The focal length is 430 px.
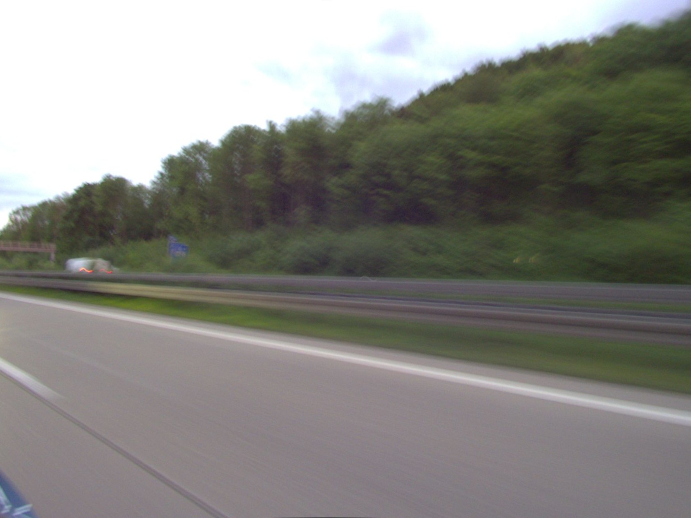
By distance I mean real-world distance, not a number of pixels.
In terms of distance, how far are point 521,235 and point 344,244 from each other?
50.2ft

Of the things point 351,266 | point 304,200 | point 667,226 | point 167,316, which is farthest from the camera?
point 304,200

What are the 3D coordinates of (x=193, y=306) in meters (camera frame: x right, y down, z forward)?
(-4.71, 1.42, 13.16)

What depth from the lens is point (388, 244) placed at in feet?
137

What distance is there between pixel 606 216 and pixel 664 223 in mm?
5533

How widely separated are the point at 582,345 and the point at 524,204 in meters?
33.4

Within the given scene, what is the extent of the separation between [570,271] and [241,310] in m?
24.9

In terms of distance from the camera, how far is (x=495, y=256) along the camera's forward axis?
3285cm

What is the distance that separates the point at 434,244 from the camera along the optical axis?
3762cm

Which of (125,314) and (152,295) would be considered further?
(152,295)

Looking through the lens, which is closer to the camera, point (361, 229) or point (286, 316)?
point (286, 316)

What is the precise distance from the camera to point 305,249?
44.0 metres

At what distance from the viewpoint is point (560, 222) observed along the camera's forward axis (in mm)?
33958

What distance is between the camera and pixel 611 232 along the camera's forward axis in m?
30.4

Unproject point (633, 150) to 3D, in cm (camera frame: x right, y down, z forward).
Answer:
(2032, -743, 3126)

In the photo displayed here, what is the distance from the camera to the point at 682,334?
18.0 ft

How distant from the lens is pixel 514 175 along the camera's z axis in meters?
37.5

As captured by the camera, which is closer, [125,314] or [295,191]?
[125,314]

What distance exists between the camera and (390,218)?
1841 inches

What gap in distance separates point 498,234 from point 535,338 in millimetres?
29355

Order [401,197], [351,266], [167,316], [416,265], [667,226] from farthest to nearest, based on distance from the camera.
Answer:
[401,197], [351,266], [416,265], [667,226], [167,316]

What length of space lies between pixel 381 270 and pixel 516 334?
31650 mm

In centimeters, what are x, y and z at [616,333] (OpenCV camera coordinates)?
(355, 95, 582)
